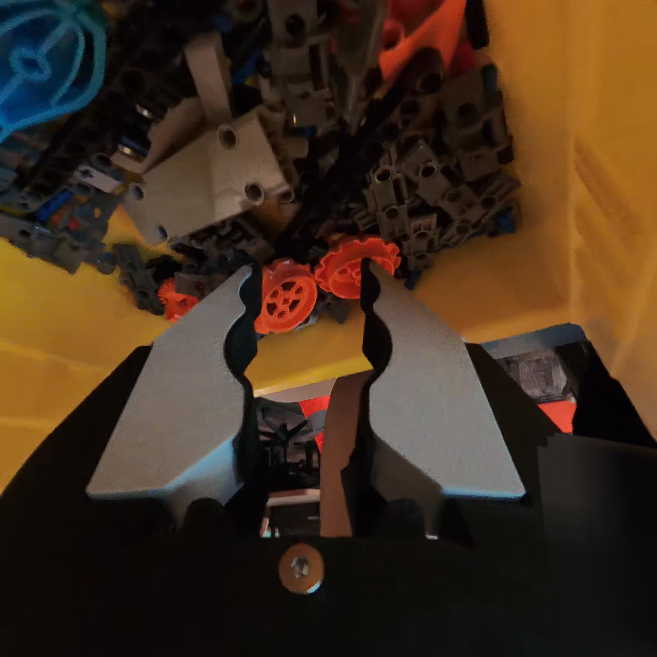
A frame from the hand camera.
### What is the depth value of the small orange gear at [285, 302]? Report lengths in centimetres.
The camera is 17.9cm from the small orange gear at [285, 302].

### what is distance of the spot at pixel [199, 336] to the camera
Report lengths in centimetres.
Close to 9.5cm.

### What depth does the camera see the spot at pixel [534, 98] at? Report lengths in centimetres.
9.2cm, roughly.

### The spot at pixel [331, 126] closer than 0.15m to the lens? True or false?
true

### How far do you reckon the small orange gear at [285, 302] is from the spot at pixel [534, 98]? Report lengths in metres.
That's roughly 0.120m.

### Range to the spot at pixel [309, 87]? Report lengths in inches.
It's roughly 3.9in from the lens.

